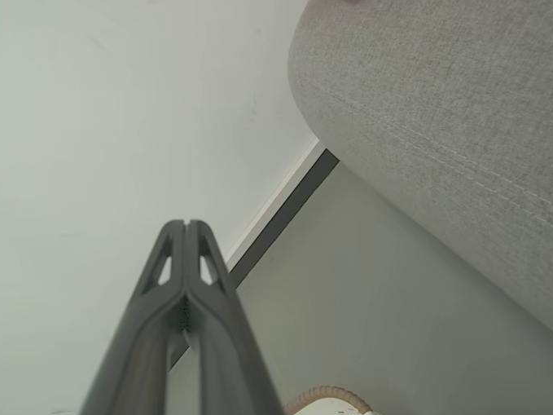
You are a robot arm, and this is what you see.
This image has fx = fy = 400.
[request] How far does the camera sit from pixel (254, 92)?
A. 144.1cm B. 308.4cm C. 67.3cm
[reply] C.
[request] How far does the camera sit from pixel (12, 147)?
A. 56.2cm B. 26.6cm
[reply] A.
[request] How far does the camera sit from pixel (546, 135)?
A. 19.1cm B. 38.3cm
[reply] A.
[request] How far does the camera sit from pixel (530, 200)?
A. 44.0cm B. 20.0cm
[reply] B.
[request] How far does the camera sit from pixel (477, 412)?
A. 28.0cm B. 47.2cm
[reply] B.
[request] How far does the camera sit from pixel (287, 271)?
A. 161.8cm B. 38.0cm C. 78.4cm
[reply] C.
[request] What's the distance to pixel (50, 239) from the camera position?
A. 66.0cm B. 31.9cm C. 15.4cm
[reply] A.
